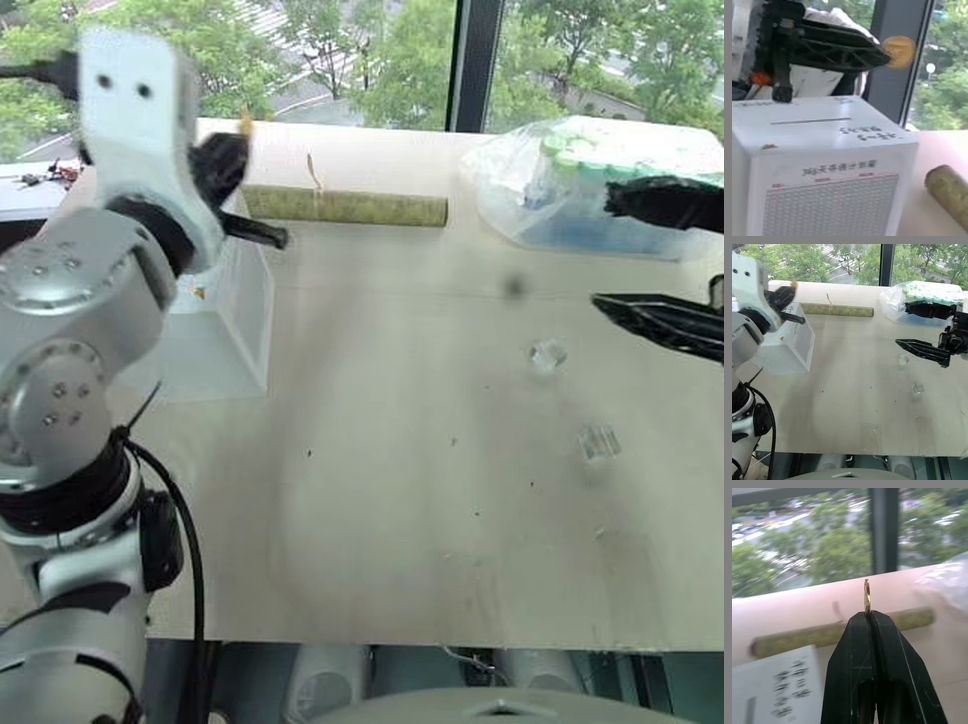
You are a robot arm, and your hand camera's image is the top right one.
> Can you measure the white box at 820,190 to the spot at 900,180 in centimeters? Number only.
8.2
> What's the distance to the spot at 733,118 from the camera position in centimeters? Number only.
44.2
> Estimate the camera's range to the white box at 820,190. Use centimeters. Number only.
41.2
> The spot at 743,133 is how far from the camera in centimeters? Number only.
41.2
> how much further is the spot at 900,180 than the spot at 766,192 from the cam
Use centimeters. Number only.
6.5
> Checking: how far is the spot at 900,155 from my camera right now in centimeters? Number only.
44.5
